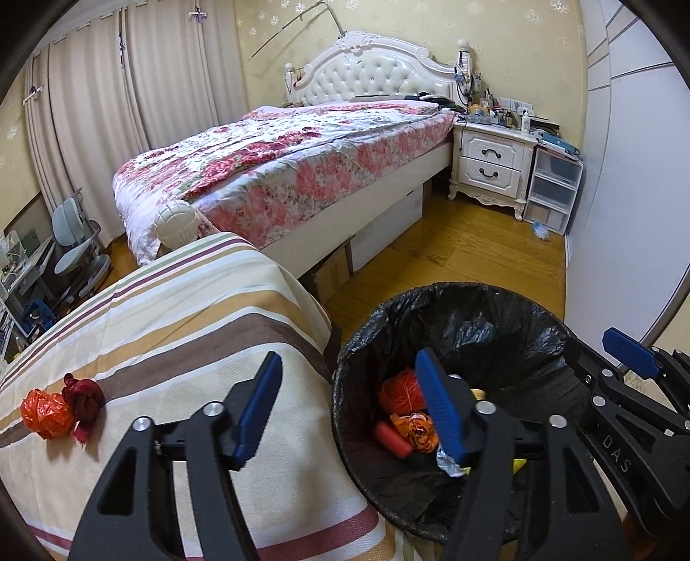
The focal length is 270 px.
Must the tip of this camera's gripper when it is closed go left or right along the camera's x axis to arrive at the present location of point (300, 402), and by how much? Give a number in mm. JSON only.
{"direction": "left", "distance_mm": 28}

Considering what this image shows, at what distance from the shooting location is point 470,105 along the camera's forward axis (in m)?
1.39

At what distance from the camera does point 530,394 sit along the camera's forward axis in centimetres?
23.3

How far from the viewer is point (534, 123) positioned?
3.763ft

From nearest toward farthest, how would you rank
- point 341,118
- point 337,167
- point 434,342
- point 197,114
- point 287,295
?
point 287,295 → point 434,342 → point 337,167 → point 341,118 → point 197,114

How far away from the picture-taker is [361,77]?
5.549 ft

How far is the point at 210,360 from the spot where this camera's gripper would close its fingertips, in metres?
0.10

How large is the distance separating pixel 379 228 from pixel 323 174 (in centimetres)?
50.5

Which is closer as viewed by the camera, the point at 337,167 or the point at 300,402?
the point at 300,402

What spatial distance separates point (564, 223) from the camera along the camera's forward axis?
4.005ft

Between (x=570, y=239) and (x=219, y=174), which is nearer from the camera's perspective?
(x=219, y=174)

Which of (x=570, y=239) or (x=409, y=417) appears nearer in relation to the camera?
(x=409, y=417)

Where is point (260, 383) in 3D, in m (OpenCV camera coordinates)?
(-0.033, 0.035, 0.090)

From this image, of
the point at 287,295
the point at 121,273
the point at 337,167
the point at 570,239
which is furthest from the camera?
the point at 121,273

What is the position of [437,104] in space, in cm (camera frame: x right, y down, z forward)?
(53.6, -111.7, 123.5)

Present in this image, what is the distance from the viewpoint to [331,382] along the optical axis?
23.7cm

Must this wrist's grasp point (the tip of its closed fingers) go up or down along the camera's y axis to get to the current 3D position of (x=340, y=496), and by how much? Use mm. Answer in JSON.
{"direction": "down", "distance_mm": 66}

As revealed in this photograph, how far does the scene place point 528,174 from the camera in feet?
3.94

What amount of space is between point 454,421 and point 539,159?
1736mm

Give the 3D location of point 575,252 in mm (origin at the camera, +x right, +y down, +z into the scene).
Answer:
(1149, -192, 966)

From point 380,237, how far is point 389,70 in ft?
5.02

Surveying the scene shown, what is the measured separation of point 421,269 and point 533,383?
0.96 m

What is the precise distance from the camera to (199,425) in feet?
0.21

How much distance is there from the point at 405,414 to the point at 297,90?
2959 mm

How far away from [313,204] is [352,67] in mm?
1906

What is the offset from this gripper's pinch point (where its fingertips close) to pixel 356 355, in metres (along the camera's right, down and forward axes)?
(0.007, 0.025, 0.106)

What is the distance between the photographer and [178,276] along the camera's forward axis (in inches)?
9.46
